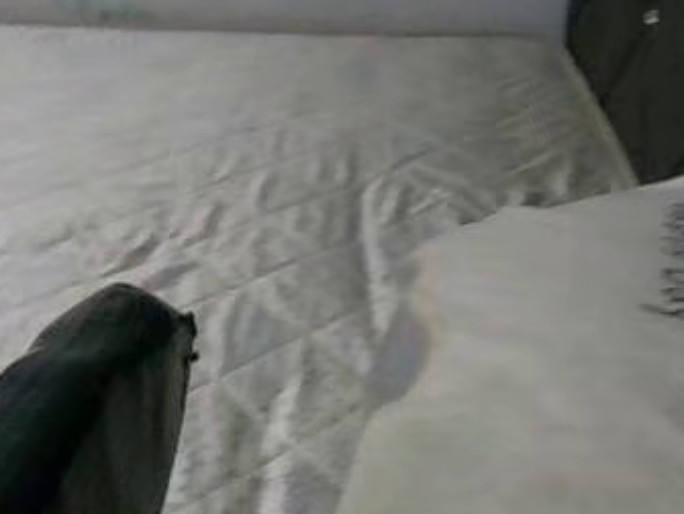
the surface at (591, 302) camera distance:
0.467 meters
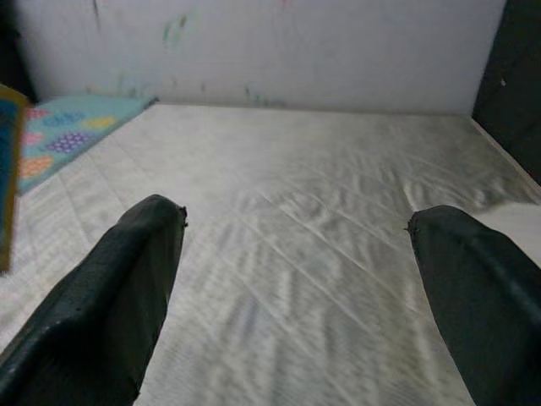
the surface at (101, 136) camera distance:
1.092 meters
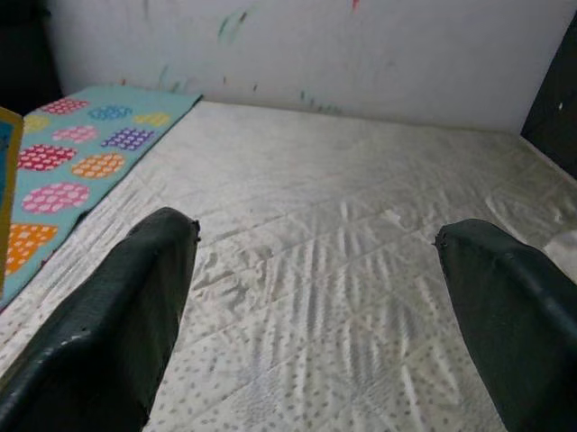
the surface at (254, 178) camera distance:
0.925 meters
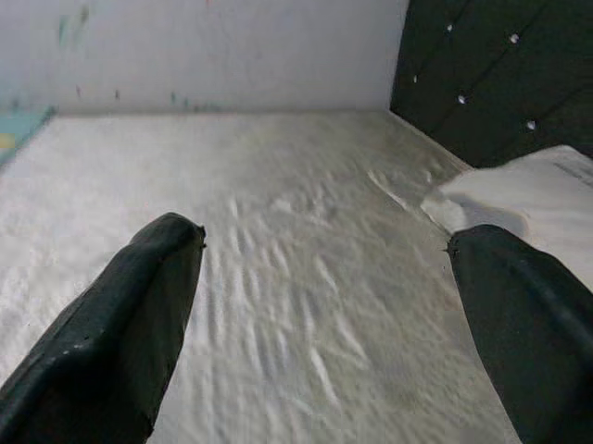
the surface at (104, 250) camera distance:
0.681 meters
